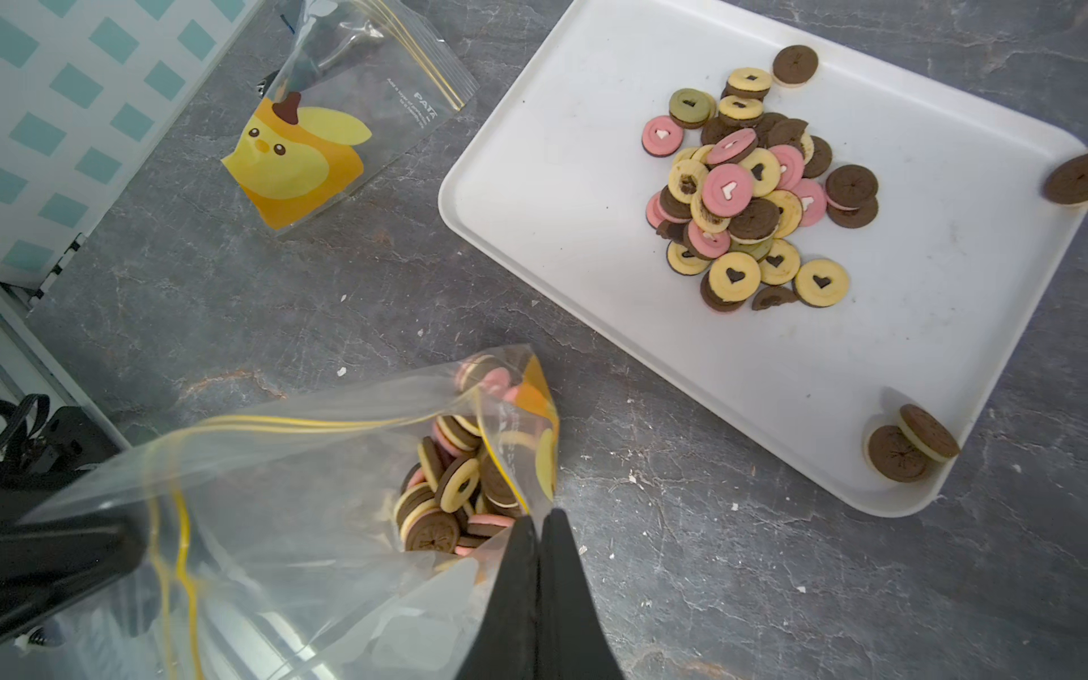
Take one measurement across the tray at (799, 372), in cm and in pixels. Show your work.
Actual size ≈ 27.5 cm
Edges: (668, 379), (843, 46)
Size in the image = √((843 - 668)² + (379 - 46)²) = 376 px
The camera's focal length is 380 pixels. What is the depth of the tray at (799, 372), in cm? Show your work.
Distance from the camera = focal length · actual size / size in the image = 380 · 27.5 / 376 = 27.8 cm
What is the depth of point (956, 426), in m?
0.232
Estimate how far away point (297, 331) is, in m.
0.328
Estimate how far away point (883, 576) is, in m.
0.224
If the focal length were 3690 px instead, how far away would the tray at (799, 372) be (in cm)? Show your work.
Distance from the camera = focal length · actual size / size in the image = 3690 · 27.5 / 376 = 269.9 cm
